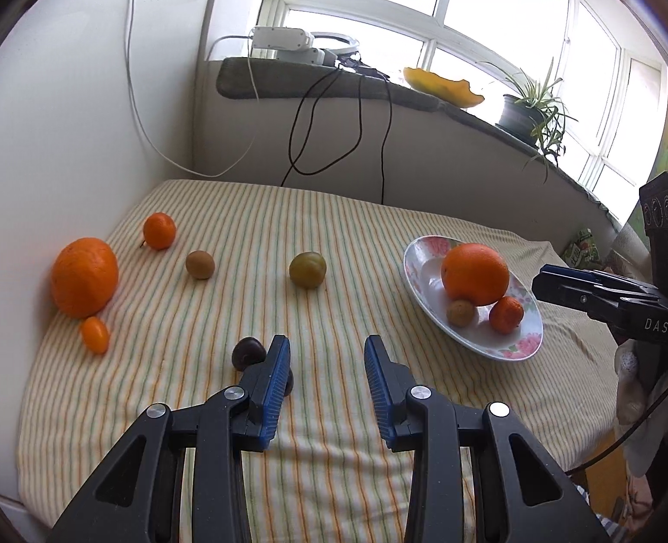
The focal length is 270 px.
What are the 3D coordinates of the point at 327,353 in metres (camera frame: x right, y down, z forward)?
(-0.005, 0.059, 0.188)

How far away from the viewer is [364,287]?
0.832 feet

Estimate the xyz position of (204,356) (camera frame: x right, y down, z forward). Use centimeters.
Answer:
(-9.0, 5.9, 16.3)

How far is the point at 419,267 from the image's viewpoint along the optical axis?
0.26 m

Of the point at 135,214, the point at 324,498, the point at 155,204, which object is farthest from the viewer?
the point at 155,204

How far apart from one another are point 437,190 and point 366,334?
17.83 inches

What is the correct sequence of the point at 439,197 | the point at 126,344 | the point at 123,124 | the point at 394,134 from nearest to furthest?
1. the point at 126,344
2. the point at 123,124
3. the point at 394,134
4. the point at 439,197

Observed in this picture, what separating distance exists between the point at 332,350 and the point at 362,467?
0.293ft

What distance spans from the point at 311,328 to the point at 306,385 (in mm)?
49

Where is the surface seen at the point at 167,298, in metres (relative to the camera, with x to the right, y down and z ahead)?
(-0.139, 0.023, 0.192)

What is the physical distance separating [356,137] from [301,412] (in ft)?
1.49

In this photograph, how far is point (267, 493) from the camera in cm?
10.6

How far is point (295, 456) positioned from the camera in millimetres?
127

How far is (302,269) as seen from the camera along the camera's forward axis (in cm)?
22.8

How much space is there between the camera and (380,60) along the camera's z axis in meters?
0.93

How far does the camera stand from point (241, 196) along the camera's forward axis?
33.1 centimetres

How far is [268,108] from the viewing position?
1.320ft

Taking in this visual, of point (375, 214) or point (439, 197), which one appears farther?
point (439, 197)

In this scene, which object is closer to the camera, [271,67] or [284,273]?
[284,273]

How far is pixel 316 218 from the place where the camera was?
32.6cm

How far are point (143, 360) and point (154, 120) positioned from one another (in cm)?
32.7

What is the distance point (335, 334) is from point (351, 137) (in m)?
0.38

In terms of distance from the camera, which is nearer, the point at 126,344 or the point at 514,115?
the point at 126,344
